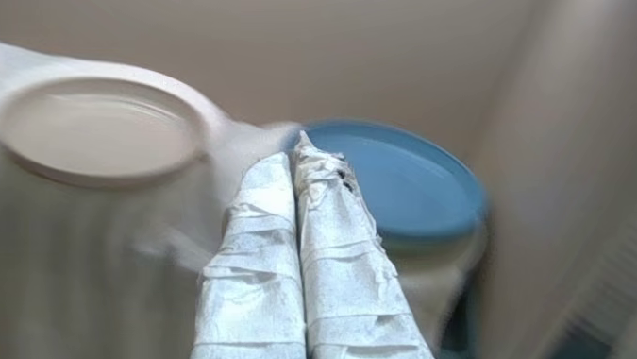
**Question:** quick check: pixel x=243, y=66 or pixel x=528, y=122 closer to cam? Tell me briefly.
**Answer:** In the comparison between pixel x=243, y=66 and pixel x=528, y=122, the closer to the camera is pixel x=528, y=122.

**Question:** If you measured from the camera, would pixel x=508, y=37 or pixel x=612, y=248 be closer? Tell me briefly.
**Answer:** The nearer to the camera, of pixel x=508, y=37 and pixel x=612, y=248, is pixel x=612, y=248.

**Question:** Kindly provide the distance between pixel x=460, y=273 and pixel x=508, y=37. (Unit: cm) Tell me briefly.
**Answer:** The straight-line distance between pixel x=460, y=273 and pixel x=508, y=37 is 29.5 cm.

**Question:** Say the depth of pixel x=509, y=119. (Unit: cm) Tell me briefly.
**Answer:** The camera is separated from pixel x=509, y=119 by 65.0 cm.

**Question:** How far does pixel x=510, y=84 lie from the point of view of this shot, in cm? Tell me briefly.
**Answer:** The camera is separated from pixel x=510, y=84 by 70.0 cm.

